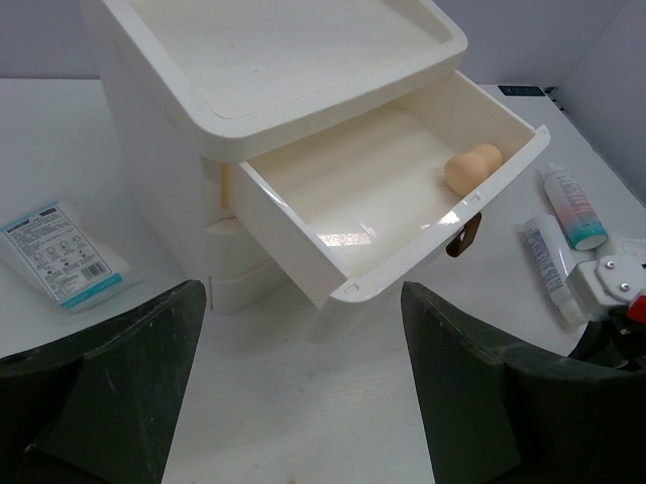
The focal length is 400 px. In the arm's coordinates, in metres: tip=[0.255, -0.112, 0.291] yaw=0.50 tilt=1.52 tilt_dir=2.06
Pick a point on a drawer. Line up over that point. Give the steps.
Drawer: pixel (348, 206)
Where the gripper would land: (248, 436)
Error right in the picture ≈ 0.056 m
Error up in the picture ≈ 0.150 m
Picture right, in the arm's axes = (cos(yaw), sin(yaw)) = (cos(0.50), sin(0.50)) = (0.878, 0.479)
Picture up, in the arm's axes = (-sin(yaw), cos(yaw)) = (-0.479, 0.878)
Move = error right · picture right + error up · picture up = 0.056 · (0.878, 0.479) + 0.150 · (-0.479, 0.878) = (-0.023, 0.159) m
New position = tip + move = (0.255, -0.112) + (-0.023, 0.159) = (0.232, 0.047) m
Length of the move = √((-0.023)² + 0.159²) = 0.161 m
Lined up to begin with (within 0.02 m)? 0.161 ≥ 0.02, so no
